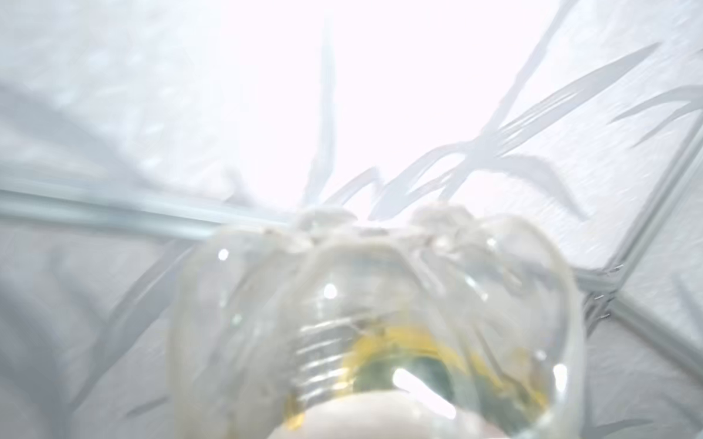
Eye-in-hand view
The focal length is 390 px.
Seen from the camera, point [209, 162] lies at a depth of 0.387 m.
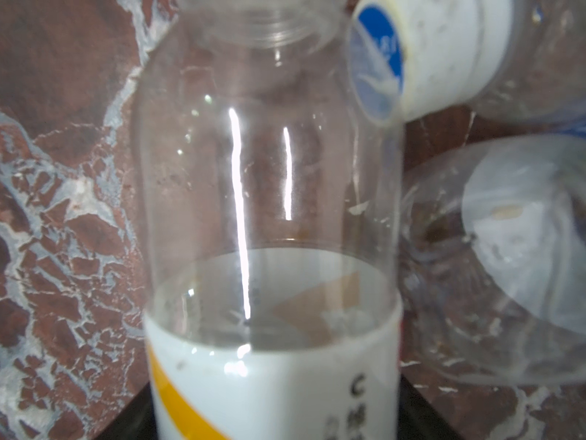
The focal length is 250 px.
Seen from the camera, point [141, 138] lies at a depth of 0.091 m.
